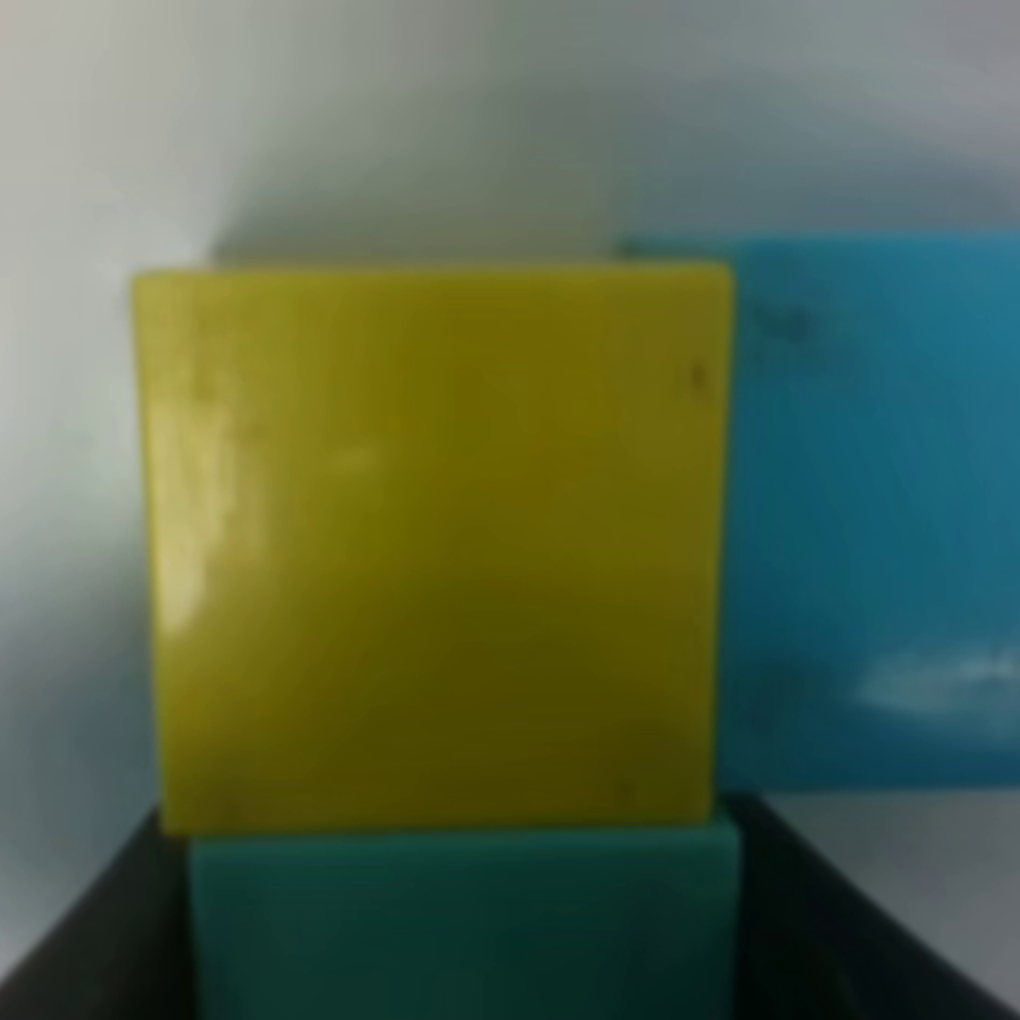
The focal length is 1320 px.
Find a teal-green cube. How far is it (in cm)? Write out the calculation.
Location: (462, 938)
Endpoints: (192, 929), (736, 929)
Span in pixels = 736 - 192 = 544 px
Actual span ≈ 4.1 cm
Depth = focal length * actual span / span in pixels = 1320 * 4.1 / 544 = 9.9 cm
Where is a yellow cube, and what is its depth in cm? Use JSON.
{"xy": [433, 544], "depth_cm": 9.3}
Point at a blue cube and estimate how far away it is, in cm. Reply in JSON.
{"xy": [901, 512], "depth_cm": 9.4}
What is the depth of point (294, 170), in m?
0.123
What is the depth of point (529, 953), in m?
0.100
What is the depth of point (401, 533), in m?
0.093
